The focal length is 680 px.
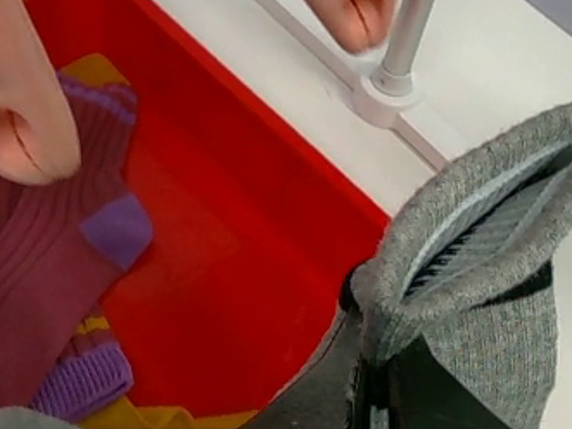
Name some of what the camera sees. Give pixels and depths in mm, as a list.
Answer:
- grey sock (498, 239): 123 mm

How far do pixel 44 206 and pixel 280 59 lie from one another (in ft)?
0.81

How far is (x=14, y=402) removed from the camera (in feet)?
1.27

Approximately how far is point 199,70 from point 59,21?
115 mm

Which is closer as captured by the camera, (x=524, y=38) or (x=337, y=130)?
(x=337, y=130)

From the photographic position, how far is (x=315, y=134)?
0.56 metres

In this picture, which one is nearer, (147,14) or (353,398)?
(353,398)

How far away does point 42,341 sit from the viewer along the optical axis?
1.350ft

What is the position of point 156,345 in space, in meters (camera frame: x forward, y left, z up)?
(0.436, 0.080, -0.082)

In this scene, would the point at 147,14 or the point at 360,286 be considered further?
the point at 147,14

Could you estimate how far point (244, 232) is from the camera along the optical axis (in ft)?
1.62

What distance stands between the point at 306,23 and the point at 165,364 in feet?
1.10

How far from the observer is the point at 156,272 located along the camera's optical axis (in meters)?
0.47

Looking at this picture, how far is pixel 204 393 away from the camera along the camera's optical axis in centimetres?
42.2

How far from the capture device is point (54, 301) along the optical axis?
0.43 meters

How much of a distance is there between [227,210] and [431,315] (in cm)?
40.0

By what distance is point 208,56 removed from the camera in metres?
0.49

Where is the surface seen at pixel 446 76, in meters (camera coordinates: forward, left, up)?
(0.627, -0.151, 0.130)
